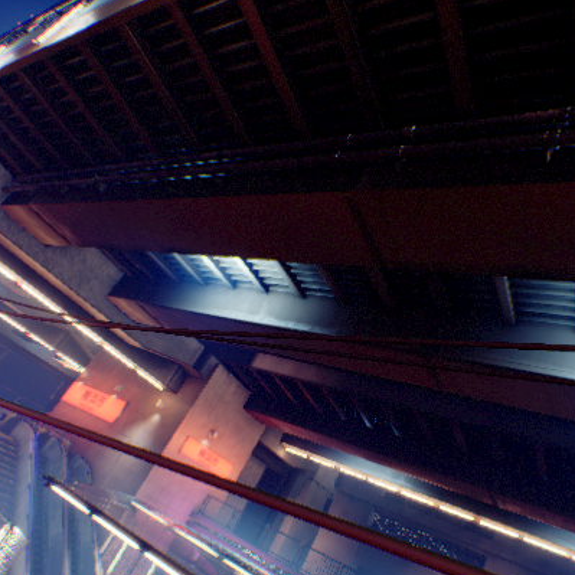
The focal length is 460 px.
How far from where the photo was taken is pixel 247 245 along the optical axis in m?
12.4

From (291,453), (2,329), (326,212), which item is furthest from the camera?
(2,329)

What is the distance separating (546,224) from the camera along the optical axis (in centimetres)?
705

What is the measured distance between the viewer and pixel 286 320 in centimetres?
1571

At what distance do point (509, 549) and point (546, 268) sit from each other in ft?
120

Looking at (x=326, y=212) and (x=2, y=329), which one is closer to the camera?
(x=326, y=212)

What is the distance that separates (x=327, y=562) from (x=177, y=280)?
111 feet

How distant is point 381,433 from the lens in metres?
23.3

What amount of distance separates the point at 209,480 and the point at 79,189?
55.0 feet

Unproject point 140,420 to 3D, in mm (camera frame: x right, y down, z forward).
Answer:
(-8766, 8125, 27975)

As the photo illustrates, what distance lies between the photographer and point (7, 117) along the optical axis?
692 inches

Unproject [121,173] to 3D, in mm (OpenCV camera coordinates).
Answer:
(-5045, -3386, 15610)

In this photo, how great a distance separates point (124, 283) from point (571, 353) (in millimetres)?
19382

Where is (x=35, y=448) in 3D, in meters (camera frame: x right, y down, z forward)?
(-12.69, 8.32, 23.88)

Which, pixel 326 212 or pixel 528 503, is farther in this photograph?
pixel 528 503

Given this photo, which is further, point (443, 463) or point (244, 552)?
point (443, 463)

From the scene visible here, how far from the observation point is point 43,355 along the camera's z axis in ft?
184

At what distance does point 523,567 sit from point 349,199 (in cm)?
3787

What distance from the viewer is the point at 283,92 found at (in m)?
9.77

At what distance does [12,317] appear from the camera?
34495 millimetres

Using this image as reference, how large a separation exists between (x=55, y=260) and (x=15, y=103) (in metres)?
7.05

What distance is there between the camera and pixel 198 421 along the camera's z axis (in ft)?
88.1

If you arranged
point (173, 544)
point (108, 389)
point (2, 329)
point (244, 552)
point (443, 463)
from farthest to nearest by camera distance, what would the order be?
point (2, 329) → point (108, 389) → point (173, 544) → point (443, 463) → point (244, 552)
